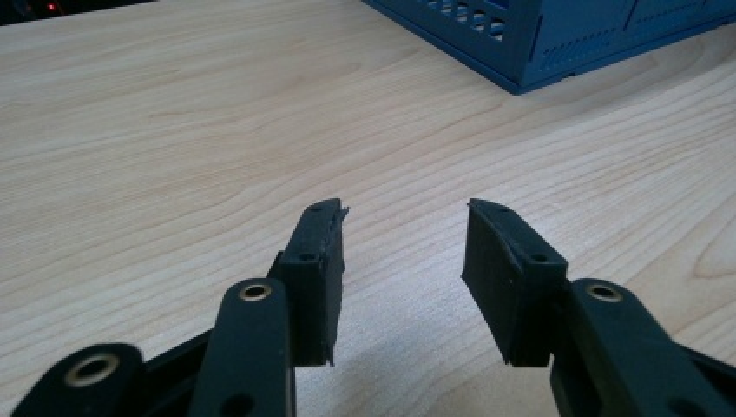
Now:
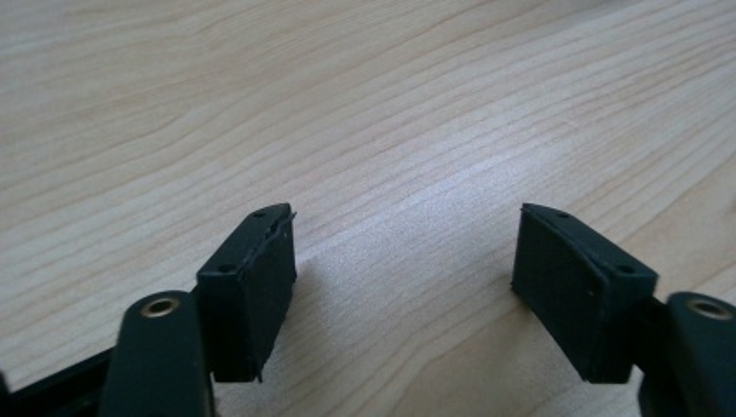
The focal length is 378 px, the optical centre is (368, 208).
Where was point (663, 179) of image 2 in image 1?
[634, 250]
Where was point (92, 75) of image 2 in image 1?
[169, 160]
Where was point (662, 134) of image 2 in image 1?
[630, 215]
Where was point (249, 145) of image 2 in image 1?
[293, 216]
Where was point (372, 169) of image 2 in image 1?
[393, 238]
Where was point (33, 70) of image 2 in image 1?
[123, 156]
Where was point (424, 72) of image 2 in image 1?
[434, 163]
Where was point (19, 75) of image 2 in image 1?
[112, 160]
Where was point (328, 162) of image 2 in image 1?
[358, 231]
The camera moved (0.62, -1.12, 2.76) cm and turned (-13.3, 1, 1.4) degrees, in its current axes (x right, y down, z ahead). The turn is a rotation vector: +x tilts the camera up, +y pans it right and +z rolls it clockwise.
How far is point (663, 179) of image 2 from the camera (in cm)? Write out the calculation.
Same point in image 1: (634, 250)
Lens distortion: small
Without the rotation = (634, 250) rotated by (13.3, -1, -1.4) degrees = (625, 155)
Disparity in x = 625 − 663 = -38 px
Pixels from centre = 625 − 368 = 257 px
Depth = (focal length × move right − pixels from centre × move ahead) ÷ disparity = (378 × 0.62 − 257 × 2.76) ÷ (-38) = (234.36 − 709.32) ÷ (-38) = -474.96 ÷ (-38) = 12.5 cm
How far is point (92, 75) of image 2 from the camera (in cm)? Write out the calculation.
Same point in image 1: (169, 160)
Lens distortion: small
Without the rotation = (169, 160) rotated by (13.3, -1, -1.4) degrees = (146, 71)
Disparity in x = 146 − 92 = 54 px
Pixels from centre = 146 − 368 = -222 px
Depth = (focal length × move right − pixels from centre × move ahead) ÷ disparity = (378 × 0.62 − (-222) × 2.76) ÷ 54 = (234.36 − (-612.72)) ÷ 54 = 847.08 ÷ 54 = 15.7 cm
